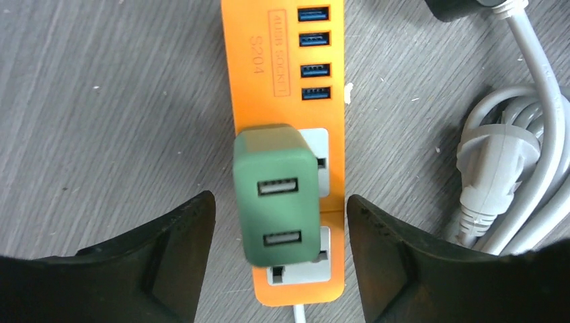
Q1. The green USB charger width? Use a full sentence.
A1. The true width of the green USB charger is 2.5 centimetres.

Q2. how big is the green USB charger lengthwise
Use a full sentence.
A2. The longest measurement of the green USB charger is around 5.1 centimetres.

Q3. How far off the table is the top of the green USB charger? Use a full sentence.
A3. Measured up from the table, the highest point of the green USB charger is at 7.7 centimetres.

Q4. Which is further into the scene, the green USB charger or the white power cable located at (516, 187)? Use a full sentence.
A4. As for the green USB charger and the white power cable located at (516, 187), the farther away is the white power cable.

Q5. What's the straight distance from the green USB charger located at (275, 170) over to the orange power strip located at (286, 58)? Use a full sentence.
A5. The direct distance between the green USB charger located at (275, 170) and the orange power strip located at (286, 58) works out to 5.6 centimetres.

